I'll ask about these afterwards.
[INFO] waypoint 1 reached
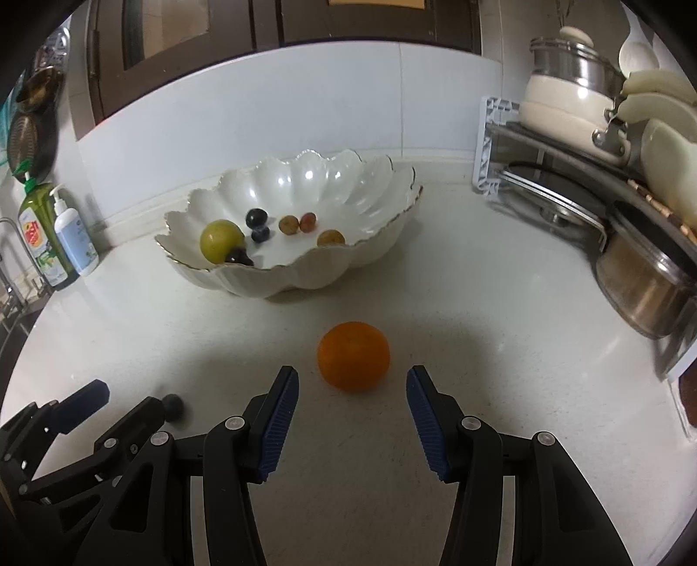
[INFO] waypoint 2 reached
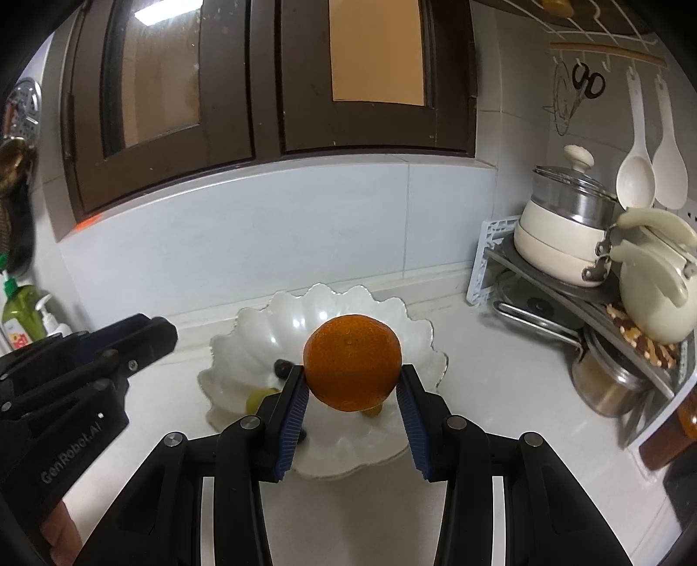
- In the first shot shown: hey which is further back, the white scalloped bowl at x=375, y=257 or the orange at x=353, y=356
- the white scalloped bowl
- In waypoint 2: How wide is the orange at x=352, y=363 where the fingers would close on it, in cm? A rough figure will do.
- 4cm
